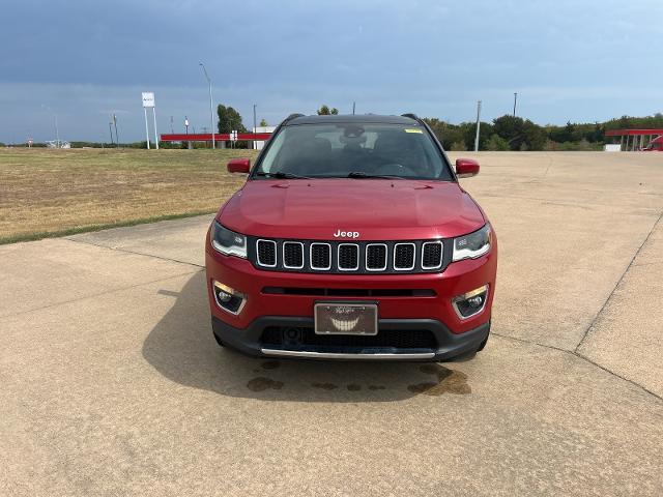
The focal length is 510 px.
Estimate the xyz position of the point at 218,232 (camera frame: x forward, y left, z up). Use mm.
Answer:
(3064, 679, 96)

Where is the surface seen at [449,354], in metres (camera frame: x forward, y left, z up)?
(2.79, -0.64, -0.58)

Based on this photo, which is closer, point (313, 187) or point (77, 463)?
point (77, 463)

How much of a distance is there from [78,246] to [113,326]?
10.7ft

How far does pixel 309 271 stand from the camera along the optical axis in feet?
8.91

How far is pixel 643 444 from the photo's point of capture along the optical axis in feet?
8.35

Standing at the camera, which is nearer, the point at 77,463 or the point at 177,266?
the point at 77,463

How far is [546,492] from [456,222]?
1401 millimetres

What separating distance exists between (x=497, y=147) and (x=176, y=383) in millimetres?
79315

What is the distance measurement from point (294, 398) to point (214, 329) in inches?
24.7

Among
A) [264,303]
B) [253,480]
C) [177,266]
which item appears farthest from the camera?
[177,266]

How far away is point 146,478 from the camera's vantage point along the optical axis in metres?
2.29

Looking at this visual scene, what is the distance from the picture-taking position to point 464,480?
2283mm

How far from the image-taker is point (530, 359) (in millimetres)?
3475

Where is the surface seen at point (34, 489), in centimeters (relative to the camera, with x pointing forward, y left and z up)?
(222, 129, -105)

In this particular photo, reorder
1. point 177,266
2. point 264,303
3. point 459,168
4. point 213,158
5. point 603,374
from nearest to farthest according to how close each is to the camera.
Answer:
1. point 264,303
2. point 603,374
3. point 459,168
4. point 177,266
5. point 213,158

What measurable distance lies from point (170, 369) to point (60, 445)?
871 millimetres

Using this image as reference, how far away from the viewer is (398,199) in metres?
3.14

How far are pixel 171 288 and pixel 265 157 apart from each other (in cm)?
172

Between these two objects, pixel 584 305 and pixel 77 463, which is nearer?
pixel 77 463

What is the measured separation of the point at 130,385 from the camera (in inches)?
122

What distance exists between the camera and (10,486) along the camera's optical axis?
2.24 m

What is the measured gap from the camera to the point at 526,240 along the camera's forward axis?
23.5ft
